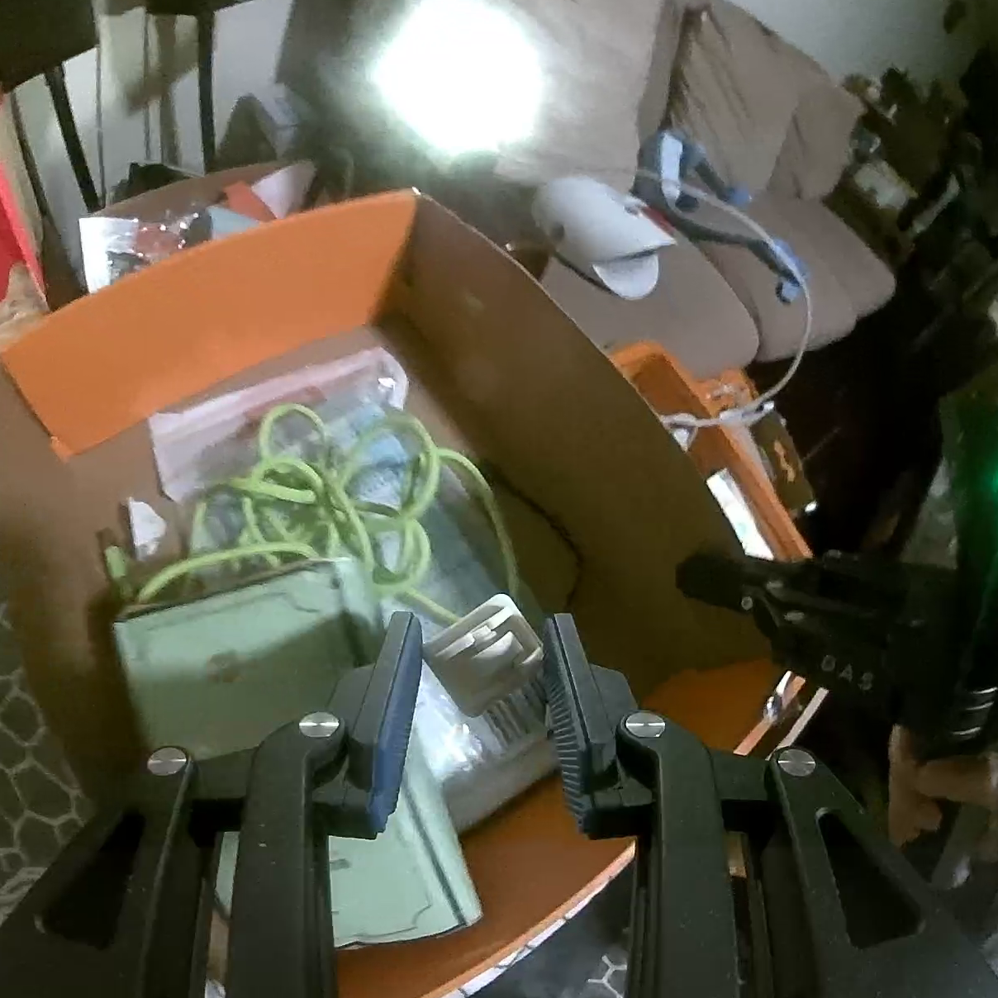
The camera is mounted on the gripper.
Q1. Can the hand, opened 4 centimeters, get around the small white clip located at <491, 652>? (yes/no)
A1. yes

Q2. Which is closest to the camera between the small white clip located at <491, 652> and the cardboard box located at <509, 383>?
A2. the small white clip

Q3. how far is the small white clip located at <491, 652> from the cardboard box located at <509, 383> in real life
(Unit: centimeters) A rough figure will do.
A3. 18 centimeters

